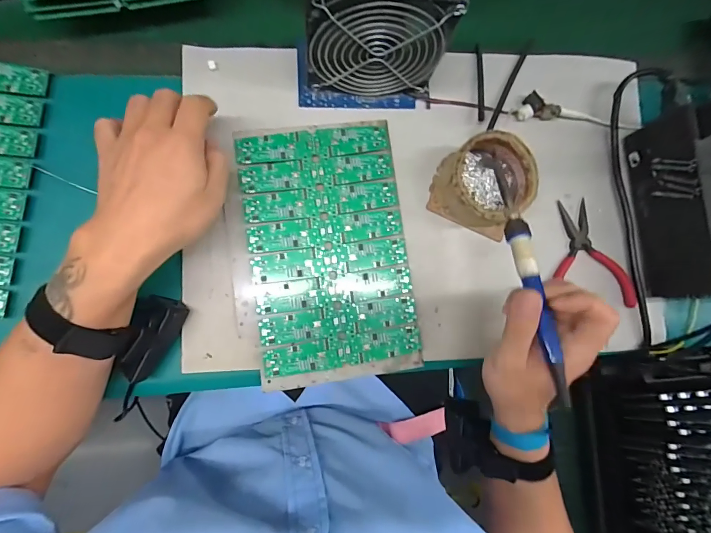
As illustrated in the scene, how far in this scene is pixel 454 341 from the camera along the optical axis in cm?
36.2

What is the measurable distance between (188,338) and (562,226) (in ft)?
1.295

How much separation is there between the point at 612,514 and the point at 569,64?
0.736 meters

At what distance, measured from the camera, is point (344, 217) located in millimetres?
357

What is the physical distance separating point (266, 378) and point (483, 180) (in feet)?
0.943

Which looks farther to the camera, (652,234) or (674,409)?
(674,409)

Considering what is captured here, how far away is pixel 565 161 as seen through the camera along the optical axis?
0.408 metres

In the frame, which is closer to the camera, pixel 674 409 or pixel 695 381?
pixel 674 409

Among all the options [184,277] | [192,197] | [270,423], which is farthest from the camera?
[270,423]

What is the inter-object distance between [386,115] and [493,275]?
19.7 centimetres

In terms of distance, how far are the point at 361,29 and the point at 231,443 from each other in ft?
1.395

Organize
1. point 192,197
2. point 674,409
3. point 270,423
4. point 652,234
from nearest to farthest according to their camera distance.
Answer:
1. point 192,197
2. point 652,234
3. point 270,423
4. point 674,409

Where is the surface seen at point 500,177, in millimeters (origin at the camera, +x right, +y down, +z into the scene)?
(125, -77, 315)

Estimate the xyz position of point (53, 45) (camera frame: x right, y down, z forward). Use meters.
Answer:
(-0.284, -0.208, 0.343)

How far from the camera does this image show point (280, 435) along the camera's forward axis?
0.403 meters

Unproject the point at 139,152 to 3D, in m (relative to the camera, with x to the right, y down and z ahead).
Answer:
(-0.157, -0.083, 0.264)

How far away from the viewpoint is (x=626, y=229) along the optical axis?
391 millimetres

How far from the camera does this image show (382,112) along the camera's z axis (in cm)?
38.0

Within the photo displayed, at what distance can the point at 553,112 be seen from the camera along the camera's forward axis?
1.271 ft

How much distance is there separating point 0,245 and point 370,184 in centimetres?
33.4

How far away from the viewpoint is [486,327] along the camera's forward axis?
357 mm

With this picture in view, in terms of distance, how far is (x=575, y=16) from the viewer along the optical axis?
0.508 meters

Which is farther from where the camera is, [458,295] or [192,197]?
[458,295]
